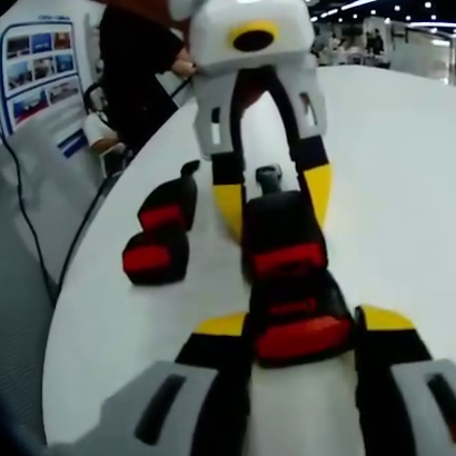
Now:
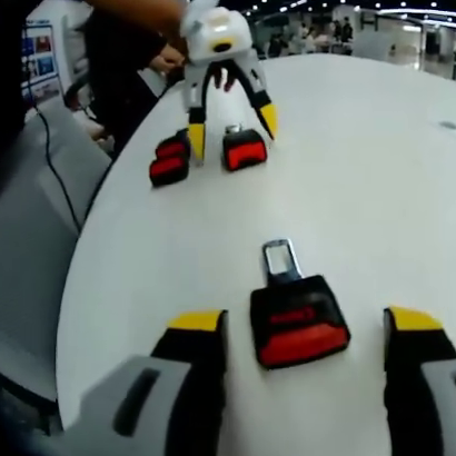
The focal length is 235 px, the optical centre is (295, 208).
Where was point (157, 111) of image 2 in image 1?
[165, 129]
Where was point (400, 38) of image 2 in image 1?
[430, 52]
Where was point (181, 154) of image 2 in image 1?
[176, 227]
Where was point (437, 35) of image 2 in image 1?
out of view
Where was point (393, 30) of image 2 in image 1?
[423, 44]
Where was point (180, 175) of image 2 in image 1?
[170, 276]
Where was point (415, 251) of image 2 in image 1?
out of view
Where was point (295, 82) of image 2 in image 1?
[340, 100]
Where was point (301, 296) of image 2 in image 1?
on the gripper
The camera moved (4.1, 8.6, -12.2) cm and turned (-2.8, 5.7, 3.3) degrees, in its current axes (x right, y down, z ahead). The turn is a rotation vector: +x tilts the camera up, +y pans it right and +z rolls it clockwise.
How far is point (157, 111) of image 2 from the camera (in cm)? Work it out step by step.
Same point in image 1: (165, 129)
Lens distortion: too large to triangulate
Depth by eye ≈ 62.5 cm
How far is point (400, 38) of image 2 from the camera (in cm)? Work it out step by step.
Same point in image 1: (430, 52)
Lens distortion: too large to triangulate
Depth by eye ≈ 398.7 cm
